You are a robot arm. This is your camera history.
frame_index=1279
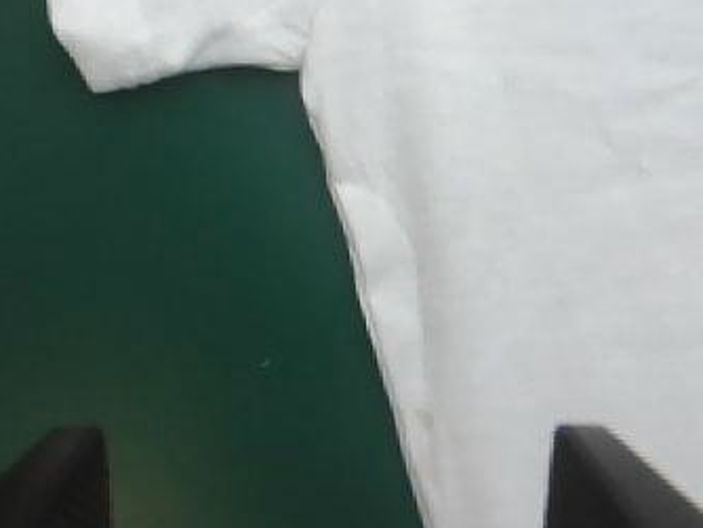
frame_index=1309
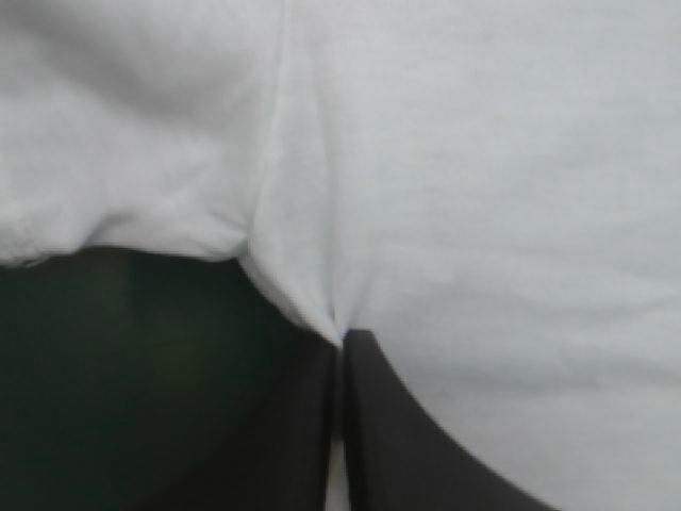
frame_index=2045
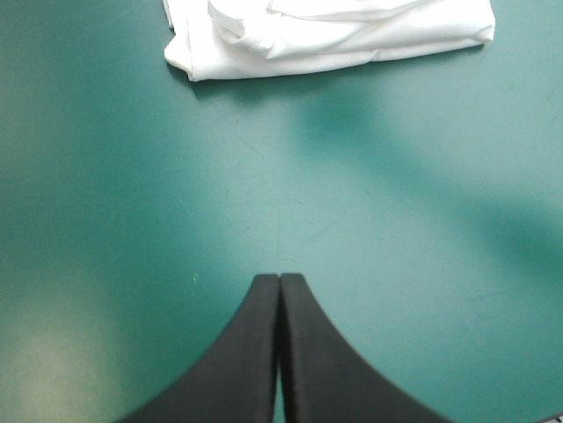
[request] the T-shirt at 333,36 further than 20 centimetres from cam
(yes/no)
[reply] yes
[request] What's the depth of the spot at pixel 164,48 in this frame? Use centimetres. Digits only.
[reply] 37
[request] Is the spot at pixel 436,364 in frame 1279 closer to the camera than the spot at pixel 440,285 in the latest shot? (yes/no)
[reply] yes
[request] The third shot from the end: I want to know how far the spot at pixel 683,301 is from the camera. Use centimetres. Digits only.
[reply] 27
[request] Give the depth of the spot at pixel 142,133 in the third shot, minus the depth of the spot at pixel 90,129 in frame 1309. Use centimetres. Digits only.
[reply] 23
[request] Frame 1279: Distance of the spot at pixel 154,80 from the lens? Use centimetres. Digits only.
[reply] 29
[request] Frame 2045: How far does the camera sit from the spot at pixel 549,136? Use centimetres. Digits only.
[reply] 37
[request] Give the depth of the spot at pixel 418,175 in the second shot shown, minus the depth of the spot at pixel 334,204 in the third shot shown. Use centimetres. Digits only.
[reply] -22
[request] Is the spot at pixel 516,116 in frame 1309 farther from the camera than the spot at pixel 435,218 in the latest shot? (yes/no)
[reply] no
